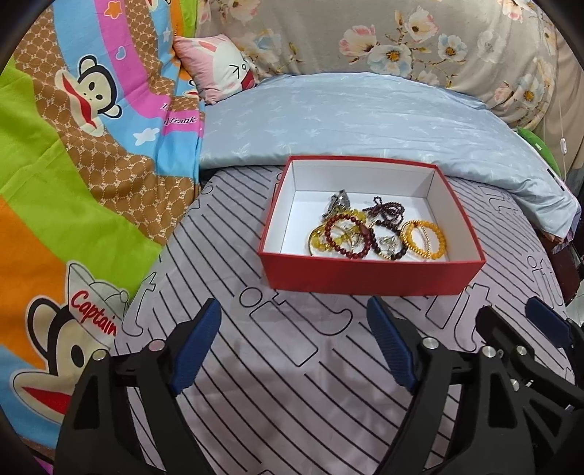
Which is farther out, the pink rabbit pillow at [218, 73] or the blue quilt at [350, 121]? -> the pink rabbit pillow
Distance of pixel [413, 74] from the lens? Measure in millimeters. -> 766 mm
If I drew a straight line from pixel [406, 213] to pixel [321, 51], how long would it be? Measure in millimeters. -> 953 mm
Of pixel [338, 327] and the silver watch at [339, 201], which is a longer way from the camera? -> the silver watch at [339, 201]
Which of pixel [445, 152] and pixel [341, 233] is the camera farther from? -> pixel [445, 152]
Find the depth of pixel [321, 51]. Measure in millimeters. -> 773 mm
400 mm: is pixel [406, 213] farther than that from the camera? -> no
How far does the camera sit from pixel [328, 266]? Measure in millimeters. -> 192 mm
